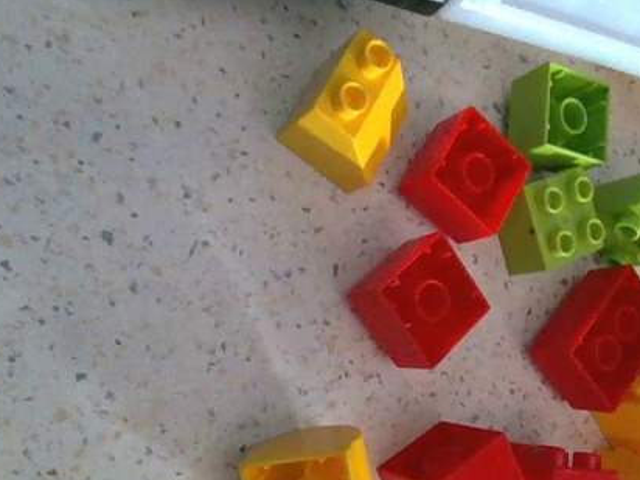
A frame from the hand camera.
If this picture were rotated 90 degrees counterclockwise, which of the yellow-orange lego seen at (306, 479) or the red lego seen at (420, 300) would be further left?
Answer: the red lego
If a curtain were drawn across the photo starting from the left edge, would the red lego seen at (420, 300) be hidden before the centre is?
Answer: no
Suppose the yellow-orange lego seen at (306, 479) leans over sideways onto the red lego seen at (420, 300). Which side of the yellow-orange lego seen at (306, 479) should be propped, right or left, camera's view?
Answer: right
If a horizontal line swept down the image from its top edge, which would it touch first, the red lego seen at (420, 300) or the yellow-orange lego seen at (306, 479)?
Answer: the red lego
